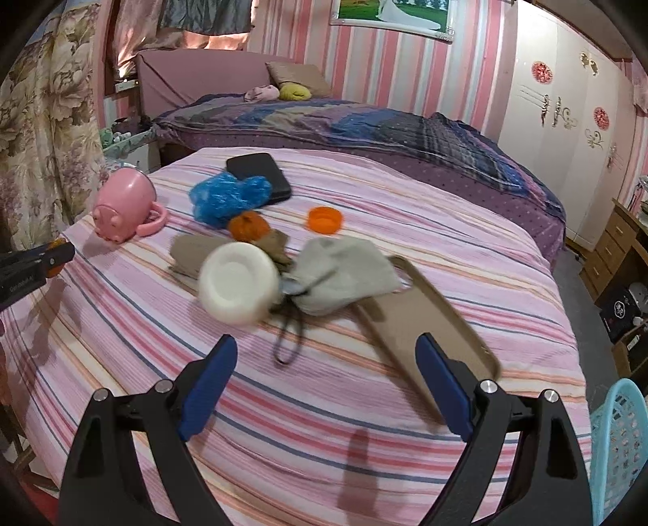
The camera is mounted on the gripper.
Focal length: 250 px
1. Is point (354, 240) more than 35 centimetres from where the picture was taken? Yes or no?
No.
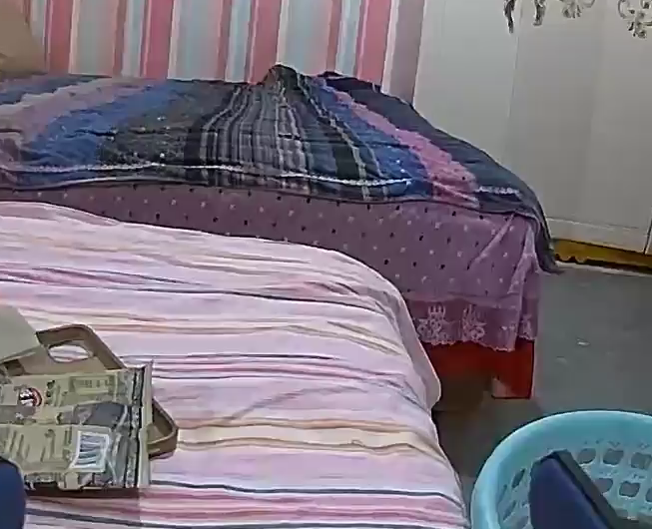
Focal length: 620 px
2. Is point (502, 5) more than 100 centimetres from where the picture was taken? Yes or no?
Yes.
